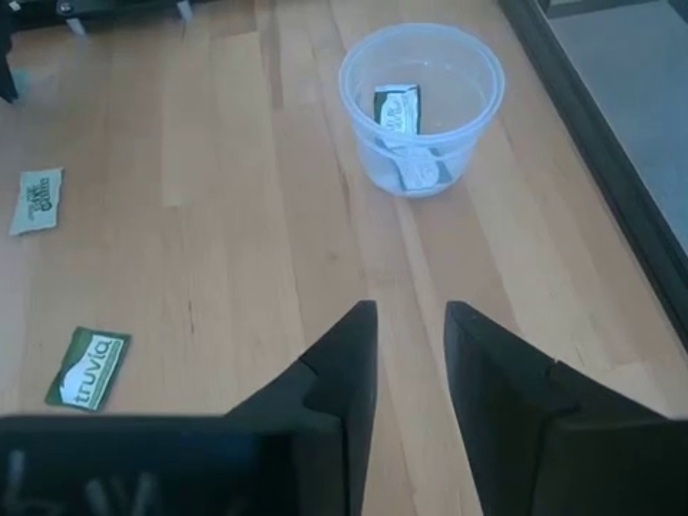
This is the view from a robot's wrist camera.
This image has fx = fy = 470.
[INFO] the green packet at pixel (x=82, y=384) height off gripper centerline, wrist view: Down: 5.0 inches.
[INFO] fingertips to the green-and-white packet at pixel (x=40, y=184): 15.3 inches.
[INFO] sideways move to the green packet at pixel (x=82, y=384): Left: 7.6 inches.
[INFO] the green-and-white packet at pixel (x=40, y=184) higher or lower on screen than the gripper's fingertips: Higher.
